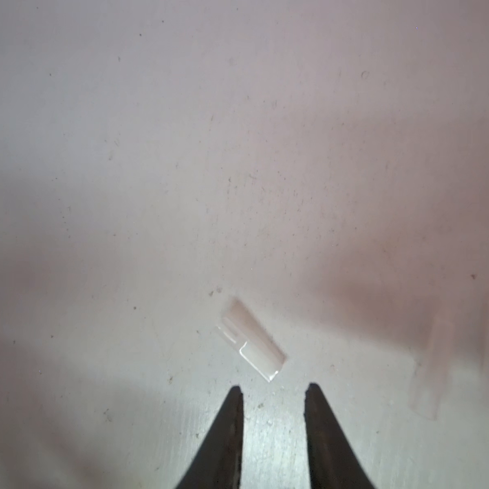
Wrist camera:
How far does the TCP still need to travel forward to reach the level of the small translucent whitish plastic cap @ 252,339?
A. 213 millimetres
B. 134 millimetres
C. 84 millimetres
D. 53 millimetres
D
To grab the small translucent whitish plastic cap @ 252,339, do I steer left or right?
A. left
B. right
A
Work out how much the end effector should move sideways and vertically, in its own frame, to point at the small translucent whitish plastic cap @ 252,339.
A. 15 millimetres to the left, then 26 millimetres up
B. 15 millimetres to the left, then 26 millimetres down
B
